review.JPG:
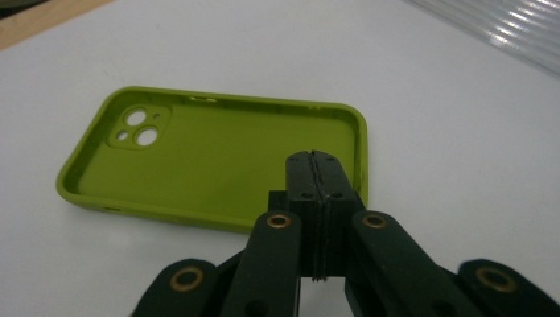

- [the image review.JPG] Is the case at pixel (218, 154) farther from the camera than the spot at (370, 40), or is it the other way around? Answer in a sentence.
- In terms of distance to the camera, between the case at pixel (218, 154) and the spot at (370, 40) the larger belongs to the spot at (370, 40).
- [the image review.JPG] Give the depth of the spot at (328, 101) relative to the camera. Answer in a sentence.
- Measured from the camera, the spot at (328, 101) is 7.0 inches away.
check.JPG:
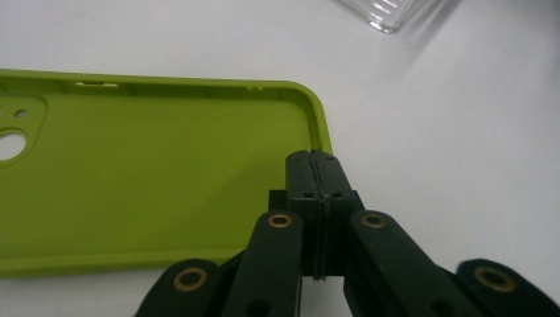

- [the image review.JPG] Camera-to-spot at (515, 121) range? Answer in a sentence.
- The spot at (515, 121) sits 6.3 inches from the camera.
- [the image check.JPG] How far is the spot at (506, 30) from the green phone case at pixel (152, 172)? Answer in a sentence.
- As the crow flies, the spot at (506, 30) to the green phone case at pixel (152, 172) is 9.4 inches.
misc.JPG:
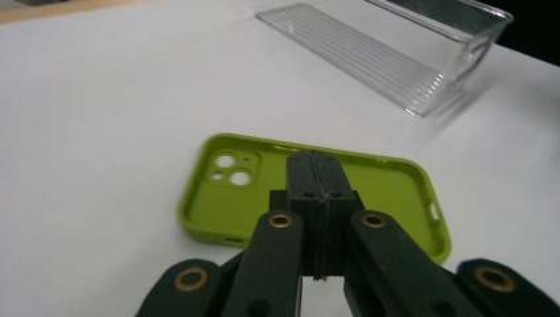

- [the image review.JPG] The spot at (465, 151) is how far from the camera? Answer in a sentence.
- The camera depth at the spot at (465, 151) is 6.1 inches.
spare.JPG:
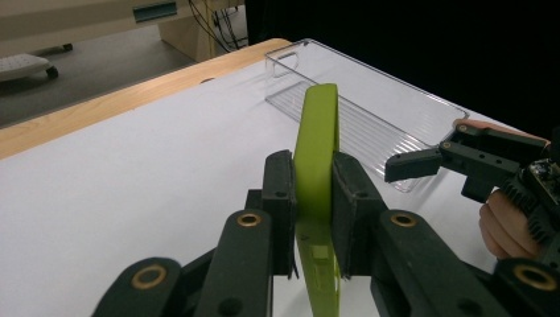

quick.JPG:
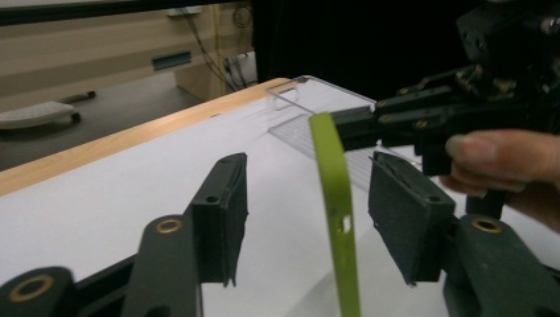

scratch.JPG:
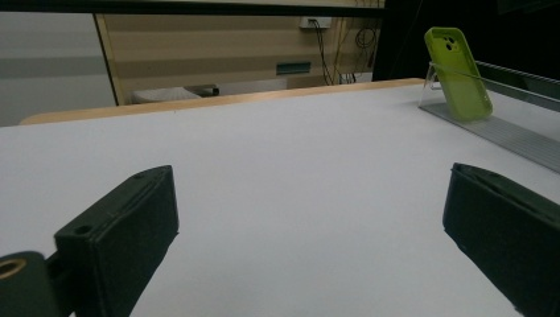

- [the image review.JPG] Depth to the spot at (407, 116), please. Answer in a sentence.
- Measured from the camera, the spot at (407, 116) is 6.6 inches away.
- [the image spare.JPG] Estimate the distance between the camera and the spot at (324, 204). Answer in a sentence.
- Measured from the camera, the spot at (324, 204) is 3.4 inches away.
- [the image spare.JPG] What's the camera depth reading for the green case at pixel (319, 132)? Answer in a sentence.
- The green case at pixel (319, 132) appears at a camera distance of 3.8 inches.
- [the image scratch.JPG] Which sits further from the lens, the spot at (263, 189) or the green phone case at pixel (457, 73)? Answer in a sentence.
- Ranking the green phone case at pixel (457, 73) and the spot at (263, 189) by depth, the farther comes out as the green phone case at pixel (457, 73).
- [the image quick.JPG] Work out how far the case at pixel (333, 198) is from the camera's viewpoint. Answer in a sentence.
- The camera is separated from the case at pixel (333, 198) by 5.6 inches.
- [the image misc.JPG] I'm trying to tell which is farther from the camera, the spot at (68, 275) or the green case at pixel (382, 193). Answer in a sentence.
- Between the spot at (68, 275) and the green case at pixel (382, 193), the greater distance from the camera belongs to the green case at pixel (382, 193).
